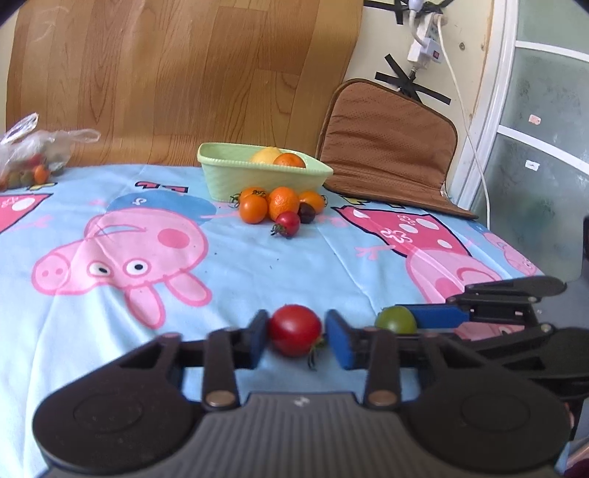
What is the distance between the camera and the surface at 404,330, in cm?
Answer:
That's 16.1 centimetres.
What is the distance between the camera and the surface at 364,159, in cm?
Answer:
That's 56.3 centimetres.
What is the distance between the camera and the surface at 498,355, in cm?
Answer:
That's 10.4 centimetres.
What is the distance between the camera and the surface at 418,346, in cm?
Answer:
That's 9.2 centimetres.
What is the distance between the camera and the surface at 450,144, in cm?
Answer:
That's 60.8 centimetres.
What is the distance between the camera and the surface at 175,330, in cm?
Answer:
That's 14.5 centimetres.
